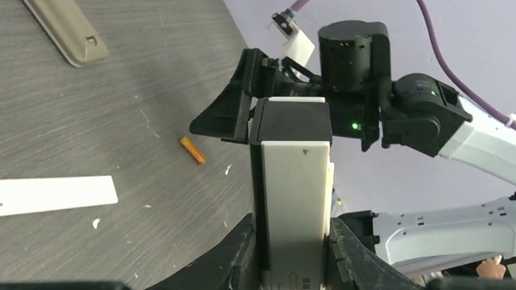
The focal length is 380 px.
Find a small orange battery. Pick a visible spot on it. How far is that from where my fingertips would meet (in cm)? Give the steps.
Where the fingertips would meet: pixel (289, 220), depth ≈ 14.9 cm
Small orange battery: pixel (185, 142), depth ≈ 48.3 cm
Ahead = object depth − fingertip depth = 48.3 − 14.9 = 33.4 cm
Right of the fingertips ≈ -14.1 cm
Down from the fingertips ≈ -5.9 cm
Straight-line distance = √(ahead² + right² + down²) = √(33.4² + (-14.1)² + (-5.9)²) = 36.7 cm
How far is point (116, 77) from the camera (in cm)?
42.9
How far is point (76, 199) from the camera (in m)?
0.34
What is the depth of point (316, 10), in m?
0.72
